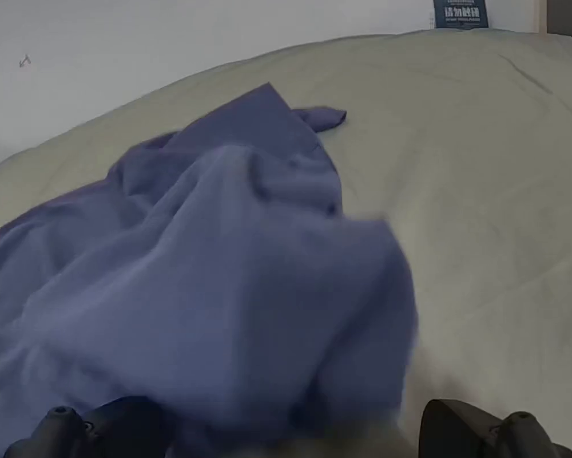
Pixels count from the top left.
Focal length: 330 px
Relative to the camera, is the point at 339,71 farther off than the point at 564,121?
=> Yes
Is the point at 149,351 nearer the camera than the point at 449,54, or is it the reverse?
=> The point at 149,351
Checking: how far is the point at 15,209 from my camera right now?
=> 38.0 cm
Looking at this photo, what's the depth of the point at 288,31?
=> 76.7 cm
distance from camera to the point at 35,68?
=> 72.9 cm
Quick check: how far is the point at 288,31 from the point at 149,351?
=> 87.6 cm
